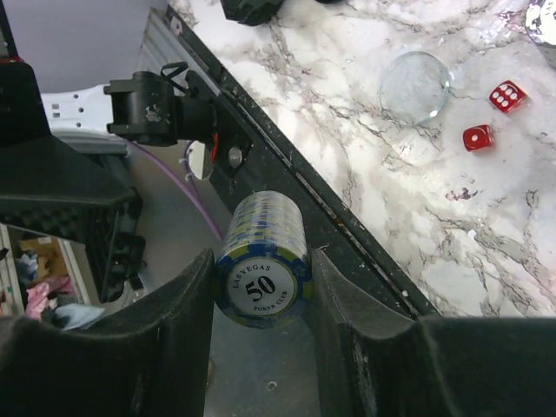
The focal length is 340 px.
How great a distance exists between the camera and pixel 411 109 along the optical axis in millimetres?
307

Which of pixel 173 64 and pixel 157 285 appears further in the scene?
pixel 157 285

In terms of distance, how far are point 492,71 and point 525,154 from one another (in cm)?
6.9

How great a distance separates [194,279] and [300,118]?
1.093ft

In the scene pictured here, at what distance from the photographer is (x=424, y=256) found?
0.316 meters

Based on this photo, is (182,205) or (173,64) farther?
(182,205)

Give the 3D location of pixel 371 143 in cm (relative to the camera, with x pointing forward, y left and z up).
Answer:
(34.3, -9.1, 6.8)

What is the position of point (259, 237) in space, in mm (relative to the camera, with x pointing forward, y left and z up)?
(129, 8, -10)

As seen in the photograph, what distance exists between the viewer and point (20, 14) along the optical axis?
0.544 metres

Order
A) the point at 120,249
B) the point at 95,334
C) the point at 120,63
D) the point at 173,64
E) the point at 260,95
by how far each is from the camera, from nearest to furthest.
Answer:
the point at 95,334
the point at 260,95
the point at 173,64
the point at 120,63
the point at 120,249

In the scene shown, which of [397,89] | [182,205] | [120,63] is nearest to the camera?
[397,89]

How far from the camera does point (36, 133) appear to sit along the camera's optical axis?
0.595 feet

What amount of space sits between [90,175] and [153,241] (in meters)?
0.597

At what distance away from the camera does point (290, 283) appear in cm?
13.2

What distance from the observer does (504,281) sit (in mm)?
271

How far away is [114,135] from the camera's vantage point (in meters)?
0.423

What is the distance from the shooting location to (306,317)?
0.425 m

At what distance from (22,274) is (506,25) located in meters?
2.493

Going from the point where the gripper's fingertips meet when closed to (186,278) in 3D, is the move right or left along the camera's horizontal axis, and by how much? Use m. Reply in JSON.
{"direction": "left", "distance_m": 0.023}

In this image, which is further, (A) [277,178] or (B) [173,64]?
(B) [173,64]

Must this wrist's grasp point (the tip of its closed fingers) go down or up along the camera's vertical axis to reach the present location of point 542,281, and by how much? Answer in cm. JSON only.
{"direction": "down", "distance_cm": 3.3}

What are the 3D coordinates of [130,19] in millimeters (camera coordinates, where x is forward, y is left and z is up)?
(635, 283, 361)

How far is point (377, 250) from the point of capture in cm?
35.4

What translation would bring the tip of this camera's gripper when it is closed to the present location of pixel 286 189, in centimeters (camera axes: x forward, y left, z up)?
(28.7, -1.3, 4.6)

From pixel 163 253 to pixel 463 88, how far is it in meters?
0.607

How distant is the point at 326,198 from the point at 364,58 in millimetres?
152

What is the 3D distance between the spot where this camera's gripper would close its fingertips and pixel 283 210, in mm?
25
